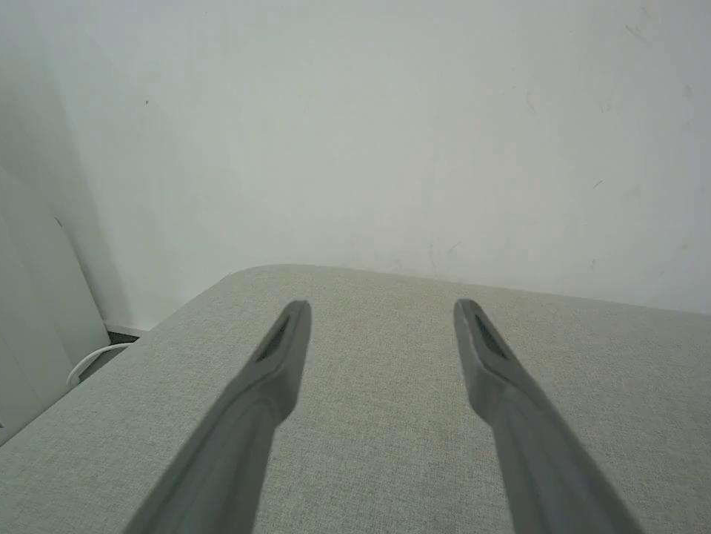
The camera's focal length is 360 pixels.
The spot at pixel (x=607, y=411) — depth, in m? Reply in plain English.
Measured from the camera, the spot at pixel (x=607, y=411) is 0.254 m away.

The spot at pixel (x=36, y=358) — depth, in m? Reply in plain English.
Measured from the camera, the spot at pixel (x=36, y=358) is 0.827 m away.

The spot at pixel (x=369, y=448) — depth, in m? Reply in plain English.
Measured from the camera, the spot at pixel (x=369, y=448) is 0.245 m away.

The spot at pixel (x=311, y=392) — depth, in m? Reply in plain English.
Measured from the camera, the spot at pixel (x=311, y=392) is 0.297 m away.

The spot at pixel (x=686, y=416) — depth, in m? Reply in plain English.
Measured from the camera, the spot at pixel (x=686, y=416) is 0.242 m away.

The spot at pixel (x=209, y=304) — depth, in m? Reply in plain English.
Measured from the camera, the spot at pixel (x=209, y=304) is 0.474 m away.

